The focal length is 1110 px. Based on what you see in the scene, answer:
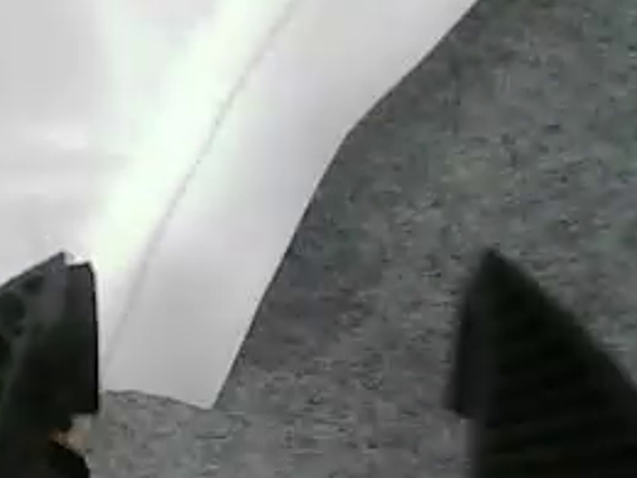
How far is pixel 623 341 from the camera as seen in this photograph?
8.27 inches

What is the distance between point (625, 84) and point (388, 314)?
6.1cm

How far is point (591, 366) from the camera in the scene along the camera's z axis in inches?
4.50

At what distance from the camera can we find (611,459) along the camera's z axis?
10.2cm

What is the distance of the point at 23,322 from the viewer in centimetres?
11.6

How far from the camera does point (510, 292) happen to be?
0.417 ft

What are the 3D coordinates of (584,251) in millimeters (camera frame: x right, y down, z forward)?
(44, 2, 198)

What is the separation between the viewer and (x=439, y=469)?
0.237 m

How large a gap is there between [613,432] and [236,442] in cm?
14.3

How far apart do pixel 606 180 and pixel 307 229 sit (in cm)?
5.0

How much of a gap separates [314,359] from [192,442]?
0.039m

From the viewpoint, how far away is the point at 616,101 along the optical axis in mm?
178

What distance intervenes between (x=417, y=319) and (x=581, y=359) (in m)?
0.096

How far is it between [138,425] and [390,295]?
0.222ft

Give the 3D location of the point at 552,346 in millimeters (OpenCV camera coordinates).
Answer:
(23, 11, 117)

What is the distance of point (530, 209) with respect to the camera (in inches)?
7.60

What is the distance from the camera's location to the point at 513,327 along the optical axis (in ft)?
0.396

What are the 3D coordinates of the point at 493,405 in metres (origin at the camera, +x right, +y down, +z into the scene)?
(0.016, 0.015, 0.110)
